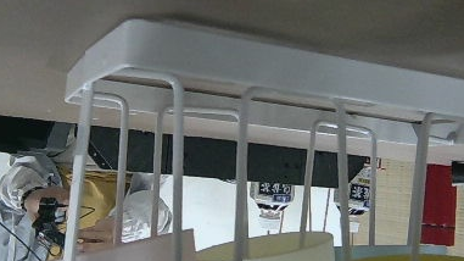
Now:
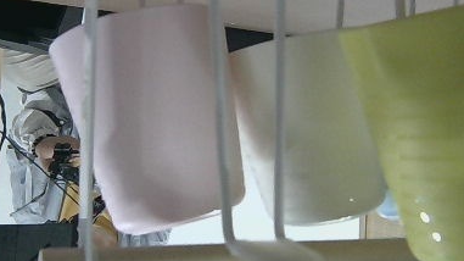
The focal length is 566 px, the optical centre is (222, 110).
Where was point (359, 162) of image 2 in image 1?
out of view
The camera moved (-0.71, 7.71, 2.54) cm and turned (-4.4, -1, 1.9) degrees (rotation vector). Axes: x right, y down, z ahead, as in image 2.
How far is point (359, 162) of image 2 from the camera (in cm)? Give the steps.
Same point in image 1: out of view, so can't triangulate
Depth by eye ≈ 24.0 cm
